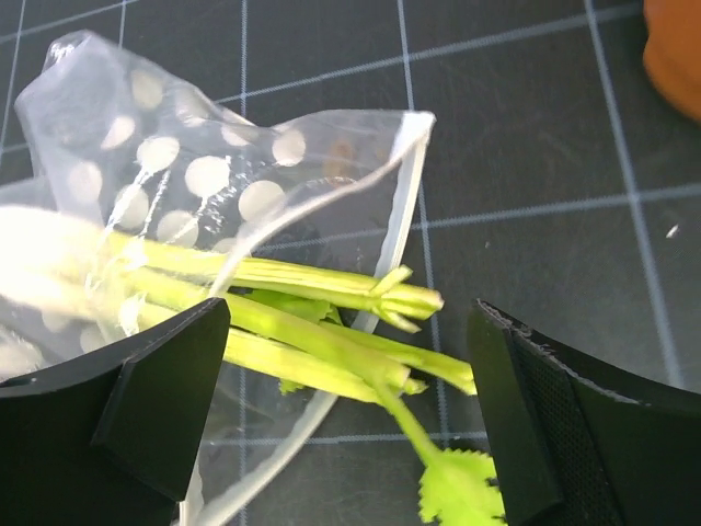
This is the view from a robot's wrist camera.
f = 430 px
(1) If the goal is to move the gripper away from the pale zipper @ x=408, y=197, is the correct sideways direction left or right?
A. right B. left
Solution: B
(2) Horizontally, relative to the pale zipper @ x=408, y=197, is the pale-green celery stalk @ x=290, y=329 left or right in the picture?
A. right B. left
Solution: B
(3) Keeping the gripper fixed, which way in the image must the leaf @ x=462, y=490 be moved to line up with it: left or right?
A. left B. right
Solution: A
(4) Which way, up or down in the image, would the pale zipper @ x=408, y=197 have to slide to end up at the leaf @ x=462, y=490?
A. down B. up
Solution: A
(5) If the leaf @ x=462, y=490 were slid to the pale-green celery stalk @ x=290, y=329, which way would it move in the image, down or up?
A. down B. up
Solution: B
